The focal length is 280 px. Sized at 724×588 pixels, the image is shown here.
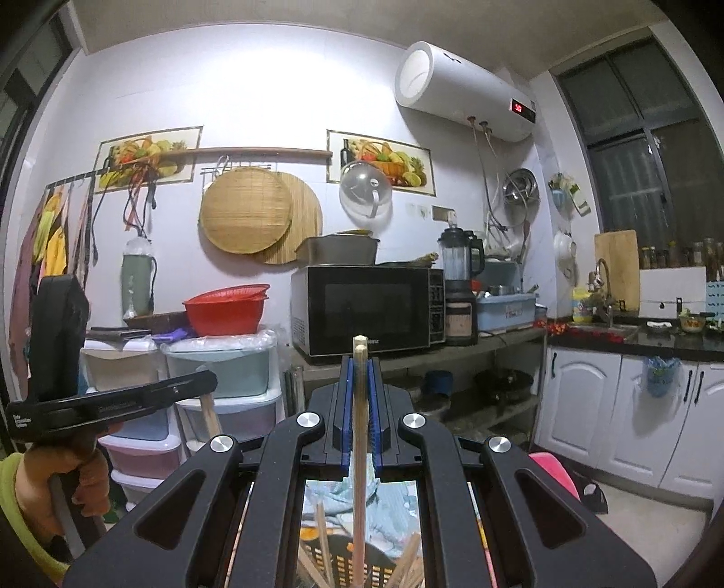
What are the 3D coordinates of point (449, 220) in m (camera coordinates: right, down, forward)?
(0.481, -0.408, 1.399)

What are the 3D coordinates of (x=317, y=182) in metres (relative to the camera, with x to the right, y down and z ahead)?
(-0.186, -0.507, 1.154)

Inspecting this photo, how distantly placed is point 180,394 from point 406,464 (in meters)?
0.179

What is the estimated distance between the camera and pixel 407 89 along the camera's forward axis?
1.172m

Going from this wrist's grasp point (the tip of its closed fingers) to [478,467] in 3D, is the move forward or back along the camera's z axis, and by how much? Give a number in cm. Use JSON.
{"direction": "back", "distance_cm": 6.9}

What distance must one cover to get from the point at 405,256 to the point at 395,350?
588 millimetres

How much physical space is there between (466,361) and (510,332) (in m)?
0.368

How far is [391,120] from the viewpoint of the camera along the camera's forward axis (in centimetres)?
129.0

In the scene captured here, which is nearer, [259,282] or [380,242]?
[259,282]

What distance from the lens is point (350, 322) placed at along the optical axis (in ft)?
2.653

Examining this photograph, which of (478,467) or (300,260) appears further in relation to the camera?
(300,260)

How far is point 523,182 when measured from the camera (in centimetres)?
137.1

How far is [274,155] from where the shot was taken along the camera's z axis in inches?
42.47

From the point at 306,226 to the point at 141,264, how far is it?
2.323 ft

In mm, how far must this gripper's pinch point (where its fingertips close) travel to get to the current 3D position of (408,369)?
1230

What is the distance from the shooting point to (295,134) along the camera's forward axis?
1.108m

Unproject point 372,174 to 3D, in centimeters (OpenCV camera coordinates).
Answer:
(5.8, -55.1, 116.4)

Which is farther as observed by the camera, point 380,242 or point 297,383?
point 380,242

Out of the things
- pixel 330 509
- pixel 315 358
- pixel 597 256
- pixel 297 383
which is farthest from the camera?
pixel 597 256

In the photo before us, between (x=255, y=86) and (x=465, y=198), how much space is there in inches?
51.52

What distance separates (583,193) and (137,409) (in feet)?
7.017

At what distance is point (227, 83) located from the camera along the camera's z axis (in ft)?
3.203

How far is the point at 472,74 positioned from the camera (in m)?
1.001

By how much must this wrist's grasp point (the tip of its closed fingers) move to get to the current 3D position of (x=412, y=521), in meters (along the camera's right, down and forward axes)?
(0.091, 0.361, 0.237)

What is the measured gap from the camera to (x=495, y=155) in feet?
4.950

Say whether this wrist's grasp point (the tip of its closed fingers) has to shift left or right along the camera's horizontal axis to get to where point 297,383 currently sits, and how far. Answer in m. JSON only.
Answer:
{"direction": "left", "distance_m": 0.171}

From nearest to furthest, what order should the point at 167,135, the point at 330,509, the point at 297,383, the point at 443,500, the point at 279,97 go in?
1. the point at 443,500
2. the point at 330,509
3. the point at 297,383
4. the point at 167,135
5. the point at 279,97
